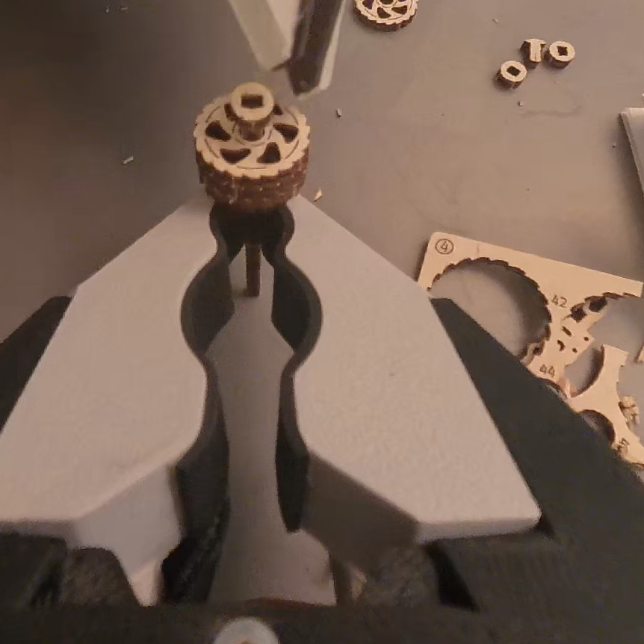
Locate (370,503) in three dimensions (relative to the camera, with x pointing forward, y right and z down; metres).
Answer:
(0.070, 0.004, 0.019)

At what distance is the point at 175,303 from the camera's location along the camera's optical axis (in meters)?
0.091

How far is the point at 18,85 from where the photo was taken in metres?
0.178

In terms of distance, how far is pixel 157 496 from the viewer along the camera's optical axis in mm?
69

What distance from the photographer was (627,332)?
0.178 m

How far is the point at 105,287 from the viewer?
0.304 feet

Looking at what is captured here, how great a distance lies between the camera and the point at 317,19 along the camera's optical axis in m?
0.098

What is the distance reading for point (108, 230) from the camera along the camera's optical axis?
169 mm

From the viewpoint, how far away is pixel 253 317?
16.7 centimetres

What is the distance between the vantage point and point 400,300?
0.097m

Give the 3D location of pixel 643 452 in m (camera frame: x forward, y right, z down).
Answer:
(0.166, 0.077, 0.030)
